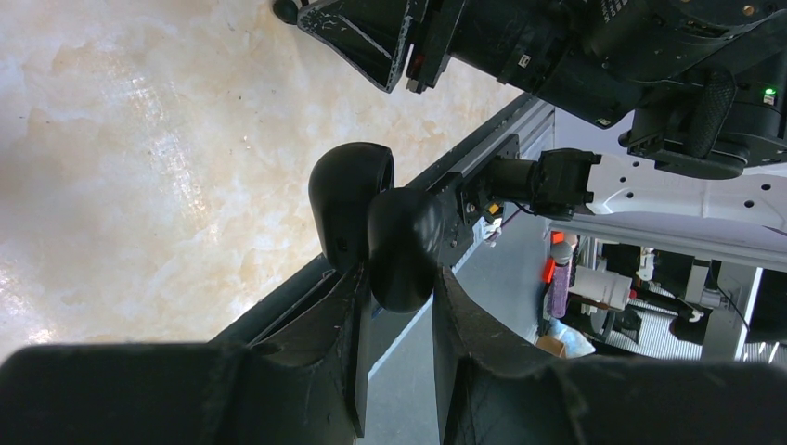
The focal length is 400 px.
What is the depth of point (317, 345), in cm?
7.7
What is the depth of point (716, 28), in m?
0.146
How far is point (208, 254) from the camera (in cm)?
25.7
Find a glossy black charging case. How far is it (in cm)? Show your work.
Location: (401, 243)
Edge pixels: (368, 250), (439, 250)
Apparent size = 439 - 368 = 71 px
True size ~ 2.1 cm
Depth = focal length * true size / apparent size = 400 * 2.1 / 71 = 11.8 cm
